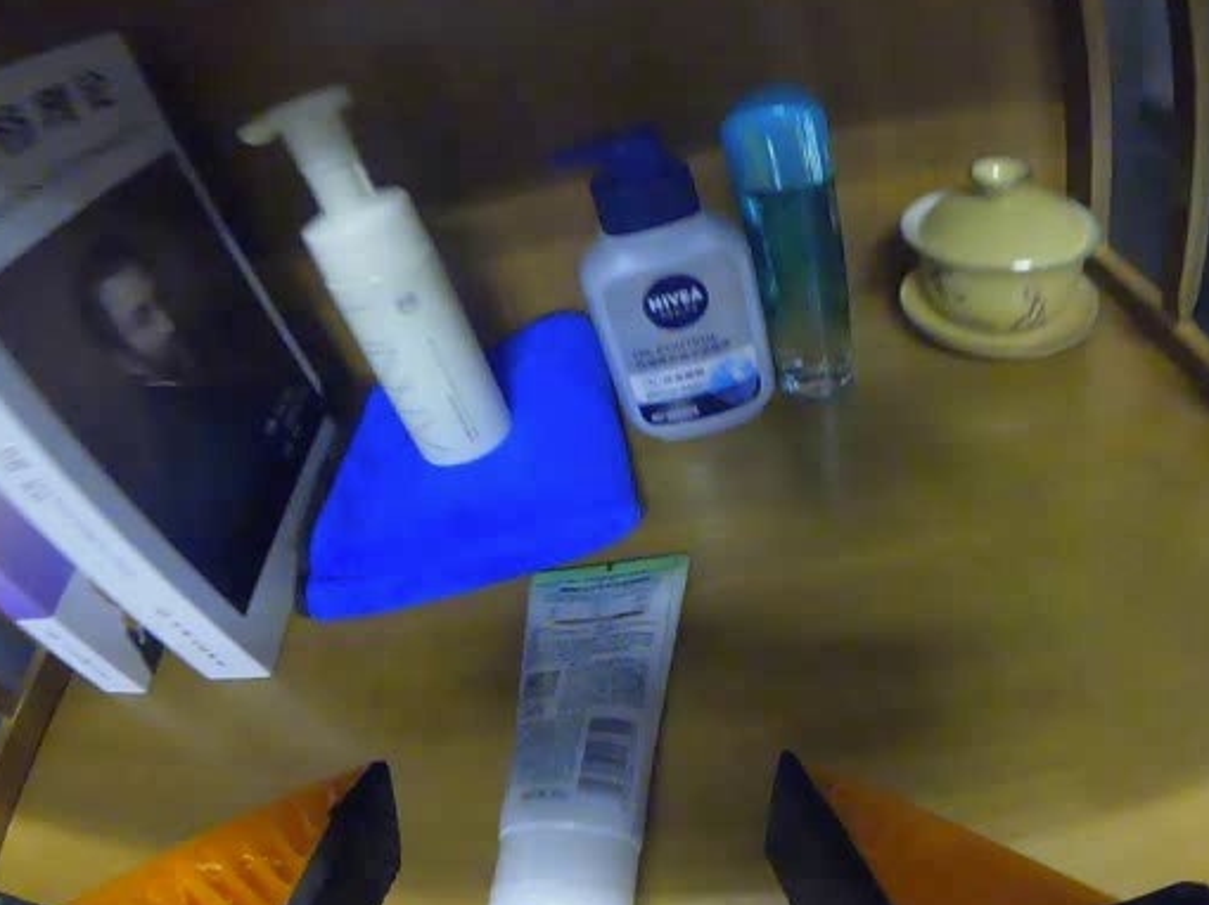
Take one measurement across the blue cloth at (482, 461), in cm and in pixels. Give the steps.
Physical size ≈ 12.6 cm
Edges: (321, 511), (620, 419)
Size in the image = sqrt((620 - 321)^2 + (511 - 419)^2) = 313 px
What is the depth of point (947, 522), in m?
0.242
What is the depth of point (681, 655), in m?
0.236
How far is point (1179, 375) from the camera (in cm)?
25.1
